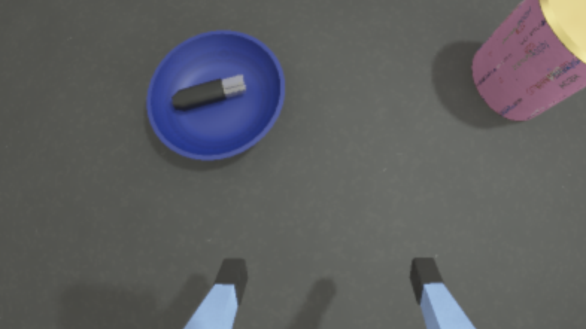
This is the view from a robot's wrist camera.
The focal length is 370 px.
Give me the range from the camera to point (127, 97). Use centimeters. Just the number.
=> 27.3
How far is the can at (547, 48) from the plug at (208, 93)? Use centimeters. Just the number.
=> 22.1
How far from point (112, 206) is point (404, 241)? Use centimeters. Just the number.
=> 21.2
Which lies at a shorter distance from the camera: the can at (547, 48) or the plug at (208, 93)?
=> can
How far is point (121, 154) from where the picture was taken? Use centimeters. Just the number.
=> 26.2
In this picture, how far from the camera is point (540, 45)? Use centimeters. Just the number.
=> 18.4
